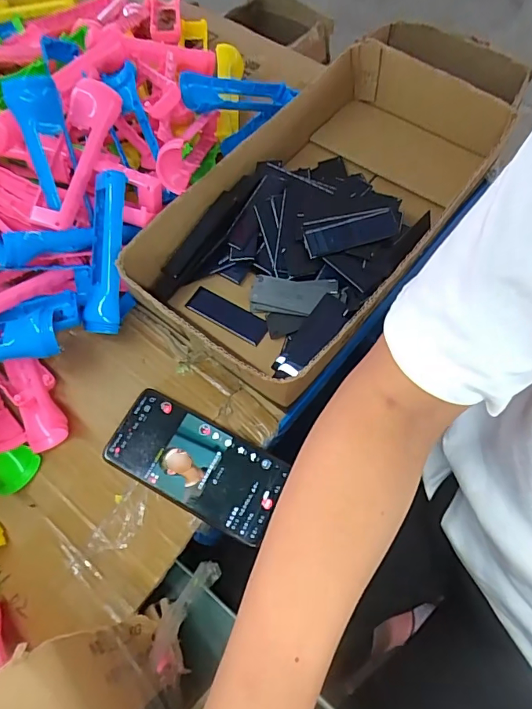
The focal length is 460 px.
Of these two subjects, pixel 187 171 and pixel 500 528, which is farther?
pixel 187 171

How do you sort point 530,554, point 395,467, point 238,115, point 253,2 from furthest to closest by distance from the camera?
1. point 253,2
2. point 238,115
3. point 530,554
4. point 395,467

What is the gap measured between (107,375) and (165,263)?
0.441ft

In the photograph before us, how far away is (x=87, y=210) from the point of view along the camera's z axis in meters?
0.50

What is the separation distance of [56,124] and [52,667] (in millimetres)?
447

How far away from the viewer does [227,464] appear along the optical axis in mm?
414

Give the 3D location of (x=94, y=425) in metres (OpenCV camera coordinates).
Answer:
(-0.171, 0.071, 0.458)

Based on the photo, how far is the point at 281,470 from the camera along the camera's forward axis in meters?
0.41

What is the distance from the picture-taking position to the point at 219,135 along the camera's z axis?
0.57 meters

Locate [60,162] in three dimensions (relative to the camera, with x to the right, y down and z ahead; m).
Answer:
(-0.220, -0.205, 0.490)

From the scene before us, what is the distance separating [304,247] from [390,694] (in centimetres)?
48.0

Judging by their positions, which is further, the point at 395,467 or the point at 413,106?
the point at 413,106

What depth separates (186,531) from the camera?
40.7 centimetres

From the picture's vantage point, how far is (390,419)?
283 mm

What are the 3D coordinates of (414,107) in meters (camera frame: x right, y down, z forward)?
(0.188, -0.312, 0.581)

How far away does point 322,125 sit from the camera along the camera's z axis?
595 mm

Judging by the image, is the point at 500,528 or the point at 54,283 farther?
the point at 54,283

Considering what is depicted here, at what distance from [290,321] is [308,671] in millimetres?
297

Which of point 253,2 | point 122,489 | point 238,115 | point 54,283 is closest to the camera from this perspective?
point 122,489

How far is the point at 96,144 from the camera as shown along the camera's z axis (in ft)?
1.51

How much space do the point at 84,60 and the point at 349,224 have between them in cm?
35.8

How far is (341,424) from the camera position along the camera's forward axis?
0.943 feet

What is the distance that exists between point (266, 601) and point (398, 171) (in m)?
0.55
